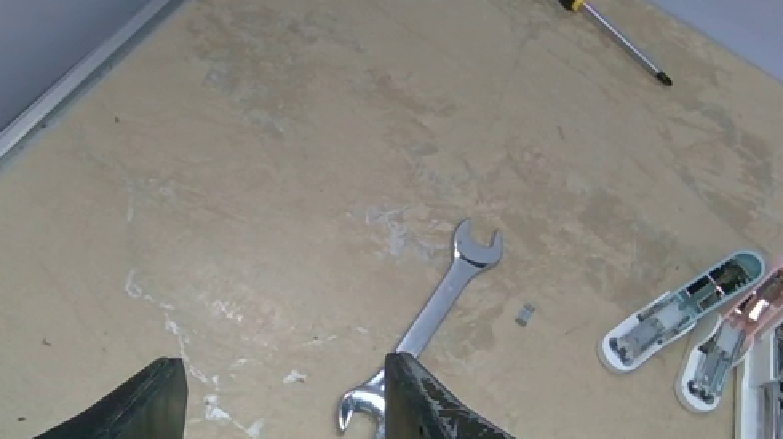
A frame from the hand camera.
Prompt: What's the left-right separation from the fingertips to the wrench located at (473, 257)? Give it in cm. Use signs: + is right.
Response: +10.7

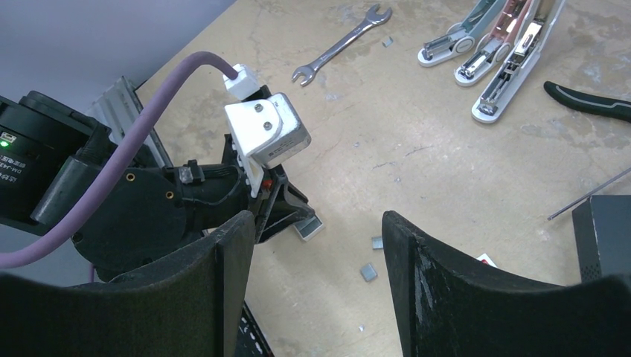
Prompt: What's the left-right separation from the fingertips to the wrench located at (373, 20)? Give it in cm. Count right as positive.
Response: +7.7

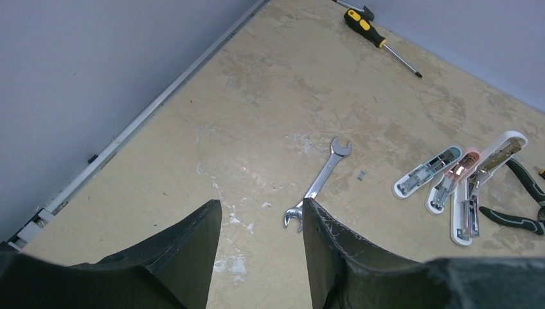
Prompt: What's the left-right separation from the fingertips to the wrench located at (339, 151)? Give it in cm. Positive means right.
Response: +10.8

